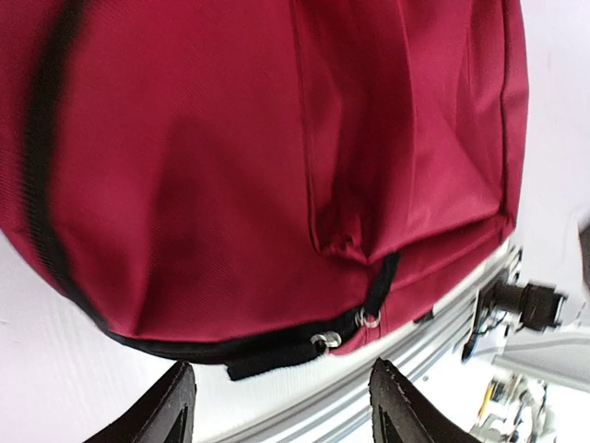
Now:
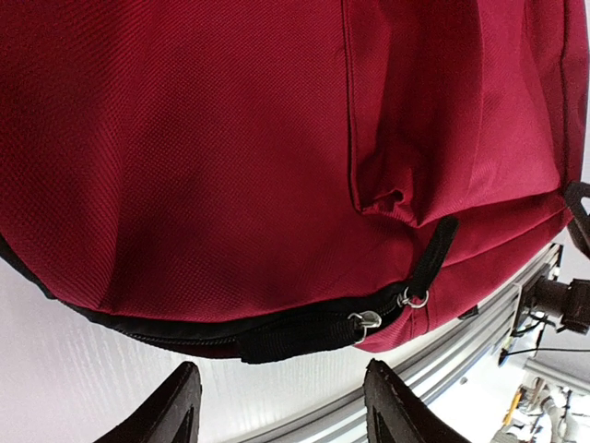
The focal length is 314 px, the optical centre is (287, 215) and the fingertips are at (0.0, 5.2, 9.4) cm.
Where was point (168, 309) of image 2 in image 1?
[178, 334]
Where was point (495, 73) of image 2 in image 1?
[427, 135]
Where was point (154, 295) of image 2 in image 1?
[167, 323]
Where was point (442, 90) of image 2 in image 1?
[382, 154]
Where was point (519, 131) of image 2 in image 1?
[451, 176]
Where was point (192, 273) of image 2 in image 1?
[193, 305]
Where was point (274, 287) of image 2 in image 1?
[256, 314]
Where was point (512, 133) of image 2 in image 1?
[444, 179]
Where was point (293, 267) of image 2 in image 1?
[269, 298]
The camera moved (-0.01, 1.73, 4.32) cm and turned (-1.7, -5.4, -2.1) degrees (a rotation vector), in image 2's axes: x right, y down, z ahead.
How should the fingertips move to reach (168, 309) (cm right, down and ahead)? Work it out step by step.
In image 1: (178, 334)
Lens distortion: too large to triangulate
Depth ≈ 9.7 cm
Right of the camera ≈ -4.0 cm
Down from the camera ≈ 3.1 cm
From the fingertips = (right, down, depth) - fingertips = (-4.0, 3.1, 9.7) - (0.0, 5.2, 9.4) = (-4.0, -2.1, 0.3) cm
Between the fingers? maybe
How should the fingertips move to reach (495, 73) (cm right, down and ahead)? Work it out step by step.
In image 1: (427, 135)
Lens distortion: too large to triangulate
Depth ≈ 11.0 cm
Right of the camera ≈ 9.4 cm
Down from the camera ≈ -6.4 cm
From the fingertips = (right, down, depth) - fingertips = (9.4, -6.4, 11.0) - (0.0, 5.2, 9.4) = (9.4, -11.6, 1.6) cm
Between the fingers? no
